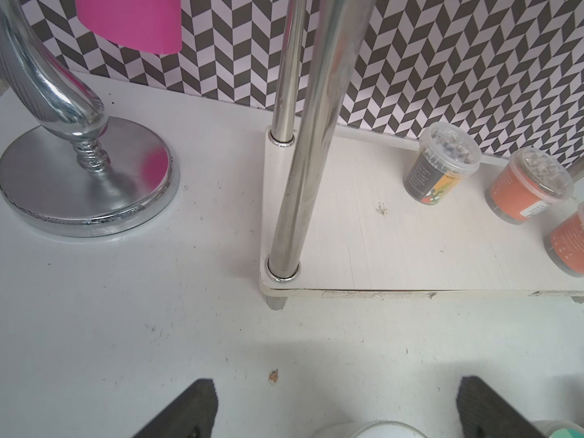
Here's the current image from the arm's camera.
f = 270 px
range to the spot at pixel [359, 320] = 29 centimetres
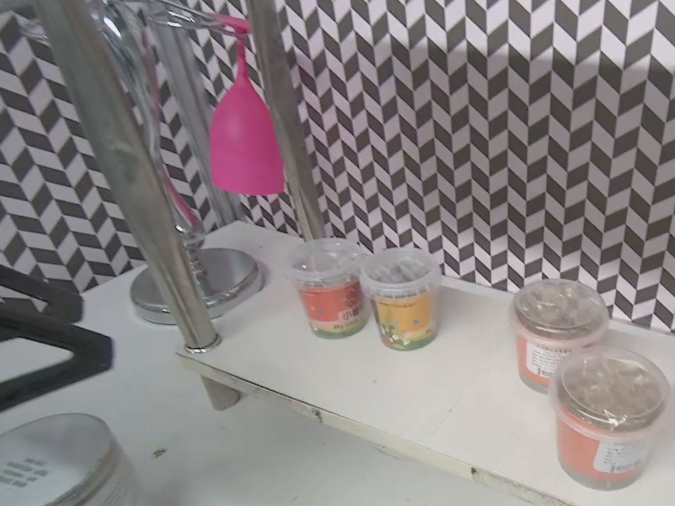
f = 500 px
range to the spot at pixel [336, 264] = 48 centimetres
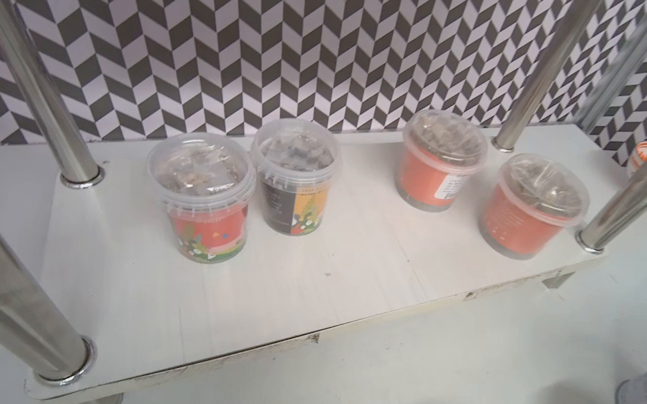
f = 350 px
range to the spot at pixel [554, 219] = 28 centimetres
